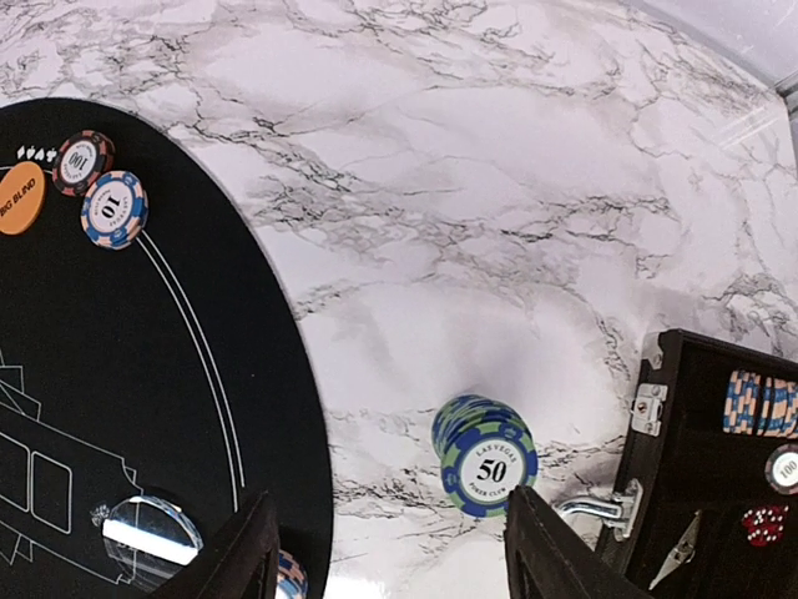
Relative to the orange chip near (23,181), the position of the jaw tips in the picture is lower.
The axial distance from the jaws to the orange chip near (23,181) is 5.9 inches.
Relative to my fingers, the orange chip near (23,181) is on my left.
